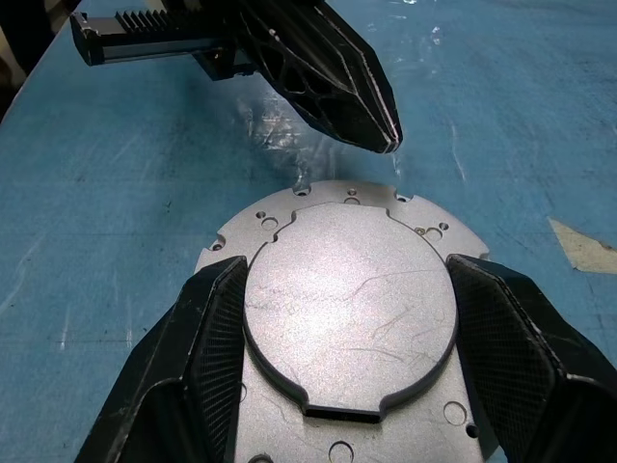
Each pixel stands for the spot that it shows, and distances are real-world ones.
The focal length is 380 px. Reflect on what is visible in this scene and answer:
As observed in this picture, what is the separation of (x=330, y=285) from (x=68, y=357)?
10.2cm

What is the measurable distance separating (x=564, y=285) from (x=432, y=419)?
0.112 m

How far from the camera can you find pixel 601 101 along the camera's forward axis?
236mm

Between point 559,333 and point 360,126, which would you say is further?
point 360,126

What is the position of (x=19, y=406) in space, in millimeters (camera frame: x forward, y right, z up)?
(122, -93, -56)

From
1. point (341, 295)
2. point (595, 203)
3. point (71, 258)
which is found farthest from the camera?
point (595, 203)

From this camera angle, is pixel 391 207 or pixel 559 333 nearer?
pixel 559 333

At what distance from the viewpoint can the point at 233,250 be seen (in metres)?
0.107

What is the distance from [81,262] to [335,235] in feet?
0.367

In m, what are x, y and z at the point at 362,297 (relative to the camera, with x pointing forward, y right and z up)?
(0.091, 0.014, -0.015)

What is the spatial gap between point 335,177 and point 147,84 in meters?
0.131

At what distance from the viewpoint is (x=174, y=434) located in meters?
0.062

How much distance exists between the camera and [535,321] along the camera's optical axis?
2.66 inches

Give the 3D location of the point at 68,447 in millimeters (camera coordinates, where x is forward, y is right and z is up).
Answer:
(118, -74, -67)

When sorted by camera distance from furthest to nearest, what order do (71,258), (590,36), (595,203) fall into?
(590,36) > (595,203) > (71,258)

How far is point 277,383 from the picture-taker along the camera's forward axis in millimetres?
81

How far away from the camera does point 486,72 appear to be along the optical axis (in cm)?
24.7

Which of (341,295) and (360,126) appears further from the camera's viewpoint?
(360,126)

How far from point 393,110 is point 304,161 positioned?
0.264 feet

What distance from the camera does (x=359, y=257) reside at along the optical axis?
9.9 centimetres

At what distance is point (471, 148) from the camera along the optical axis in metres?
0.202

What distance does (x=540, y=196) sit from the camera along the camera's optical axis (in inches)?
7.24

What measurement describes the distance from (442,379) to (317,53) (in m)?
0.095
